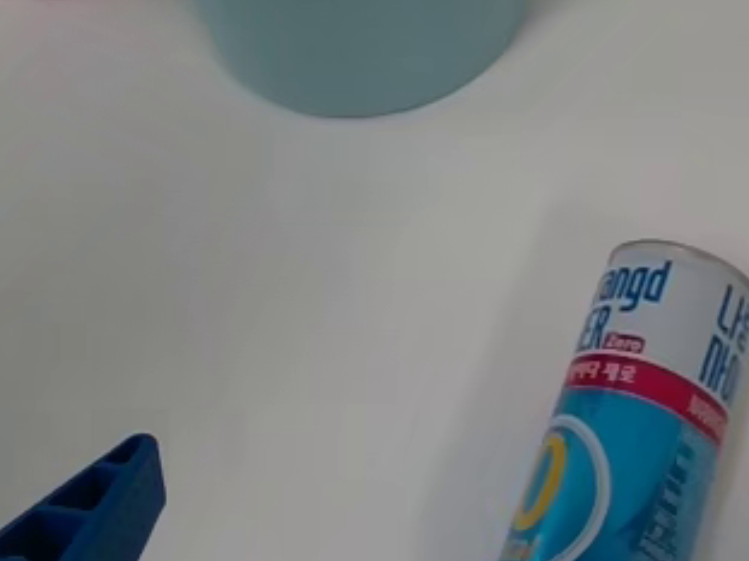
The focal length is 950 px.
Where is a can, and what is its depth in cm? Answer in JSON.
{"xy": [615, 477], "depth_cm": 26.8}
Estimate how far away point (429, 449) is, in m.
0.33
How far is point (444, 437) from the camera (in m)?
0.33
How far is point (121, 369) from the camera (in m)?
0.35
